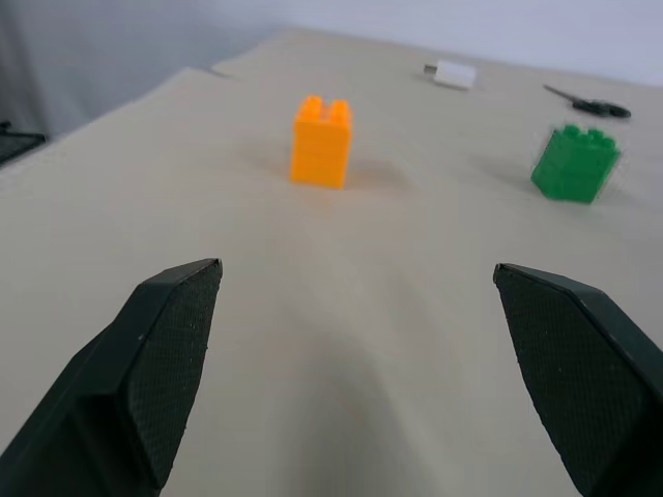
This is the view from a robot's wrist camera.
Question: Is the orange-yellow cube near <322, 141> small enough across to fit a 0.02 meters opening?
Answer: no

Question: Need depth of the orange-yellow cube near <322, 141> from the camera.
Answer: 0.221 meters

